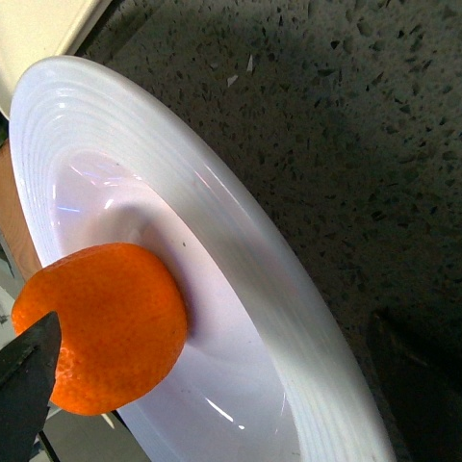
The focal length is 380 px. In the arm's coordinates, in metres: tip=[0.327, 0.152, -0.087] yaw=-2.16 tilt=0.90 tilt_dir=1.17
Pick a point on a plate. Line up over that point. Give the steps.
Plate: pixel (265, 385)
Spot straight below the gripper: (279, 274)
Error right in the image ≈ 0.007 m (as if seen from straight overhead; perspective puts the point's pixel left of the landing spot)
Error up in the image ≈ -0.050 m
Image right, in the arm's axes = (cos(yaw), sin(yaw)) = (cos(-2.16), sin(-2.16)) = (-0.556, -0.831)
Image up, in the arm's axes = (-sin(yaw), cos(yaw)) = (0.831, -0.556)
Move = error right × image right + error up × image up = 0.007 × (-0.556, -0.831) + (-0.050) × (0.831, -0.556) = (-0.045, 0.022) m
Target = tip + move = (0.327, 0.152) + (-0.045, 0.022) = (0.282, 0.174) m
Distance to move = √((-0.045)² + 0.022²) = 0.050 m
Lined up already (within 0.02 m)? 0.050 ≥ 0.02, so no
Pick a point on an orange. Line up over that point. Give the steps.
Orange: pixel (115, 297)
Spot straight below the gripper: (279, 274)
Error right in the image ≈ -0.045 m
Error up in the image ≈ -0.028 m
Image right, in the arm's axes = (cos(yaw), sin(yaw)) = (cos(-2.16), sin(-2.16)) = (-0.556, -0.831)
Image up, in the arm's axes = (-sin(yaw), cos(yaw)) = (0.831, -0.556)
Move = error right × image right + error up × image up = -0.045 × (-0.556, -0.831) + (-0.028) × (0.831, -0.556) = (0.002, 0.053) m
Target = tip + move = (0.327, 0.152) + (0.002, 0.053) = (0.329, 0.205) m
Distance to move = √(0.002² + 0.053²) = 0.053 m
Lined up already (within 0.02 m)? 0.053 ≥ 0.02, so no
